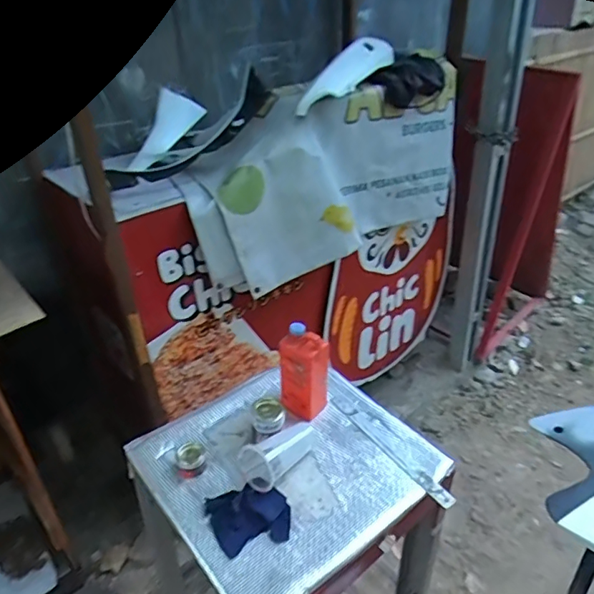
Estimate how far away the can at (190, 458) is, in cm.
104.1
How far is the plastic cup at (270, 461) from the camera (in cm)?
102.7
